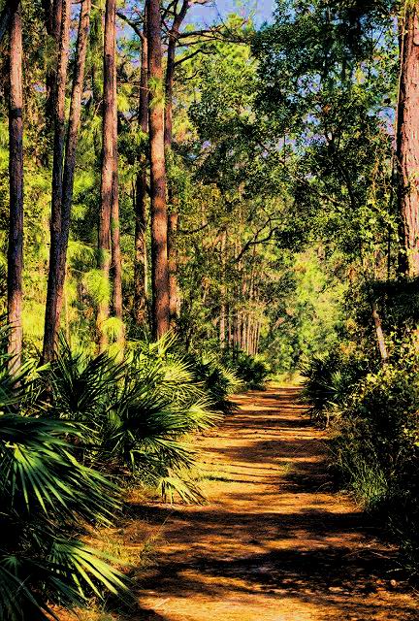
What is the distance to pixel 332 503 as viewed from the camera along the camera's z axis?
9.96 metres

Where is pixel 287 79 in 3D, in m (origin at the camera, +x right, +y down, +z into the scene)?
(2.03, -6.02, 20.73)

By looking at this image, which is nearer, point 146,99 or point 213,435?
point 213,435

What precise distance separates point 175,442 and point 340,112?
42.0ft

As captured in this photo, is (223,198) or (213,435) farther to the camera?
(223,198)

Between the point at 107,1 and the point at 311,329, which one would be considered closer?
the point at 107,1

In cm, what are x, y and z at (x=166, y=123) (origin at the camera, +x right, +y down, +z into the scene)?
(-155, -672, 2867)

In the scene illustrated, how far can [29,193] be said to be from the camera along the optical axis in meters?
19.5

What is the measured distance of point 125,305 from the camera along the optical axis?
33312 millimetres

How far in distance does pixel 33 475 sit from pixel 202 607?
6.34ft

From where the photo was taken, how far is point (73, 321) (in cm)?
2152

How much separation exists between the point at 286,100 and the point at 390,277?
10492 millimetres

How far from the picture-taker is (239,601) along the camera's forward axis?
6.09 m

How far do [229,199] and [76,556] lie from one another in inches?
1400

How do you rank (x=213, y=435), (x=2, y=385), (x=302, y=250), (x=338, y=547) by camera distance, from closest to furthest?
(x=2, y=385)
(x=338, y=547)
(x=213, y=435)
(x=302, y=250)

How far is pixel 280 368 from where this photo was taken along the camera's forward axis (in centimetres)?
6750

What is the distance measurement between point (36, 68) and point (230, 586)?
18.5m

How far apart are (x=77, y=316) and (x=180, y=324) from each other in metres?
3.83

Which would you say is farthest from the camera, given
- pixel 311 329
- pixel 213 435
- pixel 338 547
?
pixel 311 329

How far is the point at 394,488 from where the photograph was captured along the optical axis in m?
8.77

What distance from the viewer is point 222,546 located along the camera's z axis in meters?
7.91

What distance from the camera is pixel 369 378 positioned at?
10.4m

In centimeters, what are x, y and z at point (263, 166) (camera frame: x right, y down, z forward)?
(160, -427, 2362)
